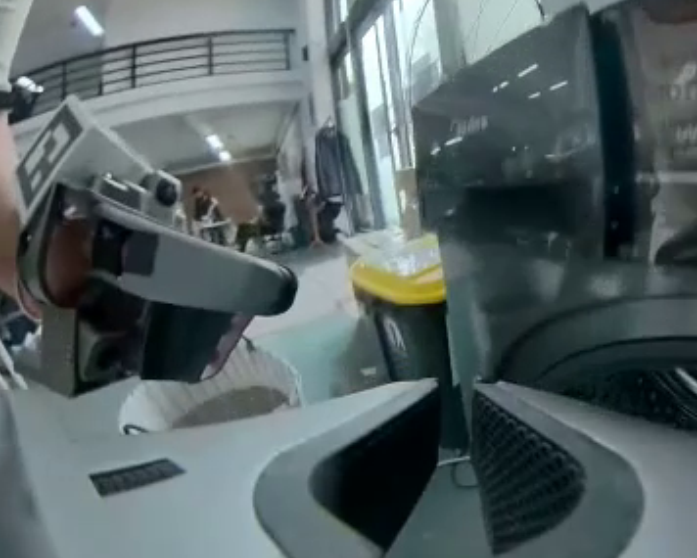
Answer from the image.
Depth ordering question: point x=382, y=204 in front of point x=255, y=288 relative to the camera?

No

Between point x=382, y=204 and point x=400, y=83, how far is it in m? Leave out the unit.

1.35

How far back from the lens is point x=302, y=275 in m? Leave out the unit.

2.92

